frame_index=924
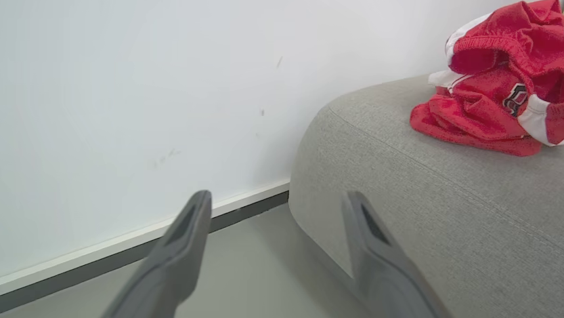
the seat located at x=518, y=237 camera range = 332 mm
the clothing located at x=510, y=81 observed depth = 374 mm
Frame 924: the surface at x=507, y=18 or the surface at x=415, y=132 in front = The surface at x=507, y=18
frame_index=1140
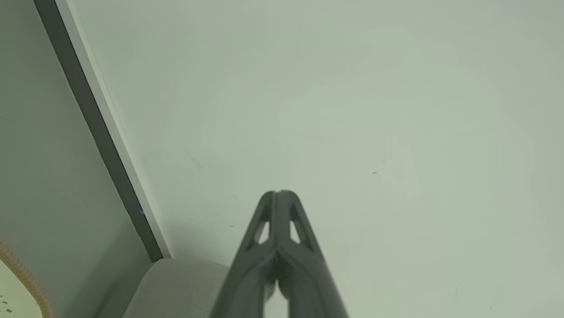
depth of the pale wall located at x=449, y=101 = 622 mm
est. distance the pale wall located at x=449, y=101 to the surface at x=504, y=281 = 460 mm
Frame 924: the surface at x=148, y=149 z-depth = 528 mm
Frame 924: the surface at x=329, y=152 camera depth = 501 mm
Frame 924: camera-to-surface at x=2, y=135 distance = 399 mm
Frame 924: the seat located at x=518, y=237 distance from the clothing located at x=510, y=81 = 174 mm
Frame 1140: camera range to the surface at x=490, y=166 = 670 mm
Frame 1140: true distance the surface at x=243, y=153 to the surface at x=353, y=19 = 318 mm
